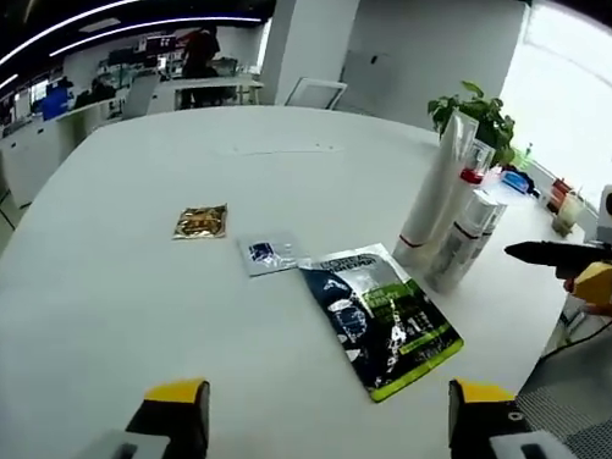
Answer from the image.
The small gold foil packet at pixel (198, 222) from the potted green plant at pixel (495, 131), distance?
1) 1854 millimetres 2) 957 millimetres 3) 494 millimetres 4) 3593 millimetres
2
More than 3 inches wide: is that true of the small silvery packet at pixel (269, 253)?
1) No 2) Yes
1
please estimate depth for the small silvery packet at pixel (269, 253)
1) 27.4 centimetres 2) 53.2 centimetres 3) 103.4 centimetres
1
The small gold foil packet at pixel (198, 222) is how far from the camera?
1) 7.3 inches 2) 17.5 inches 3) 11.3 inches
3
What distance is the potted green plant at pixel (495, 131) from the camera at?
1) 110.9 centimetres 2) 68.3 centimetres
2
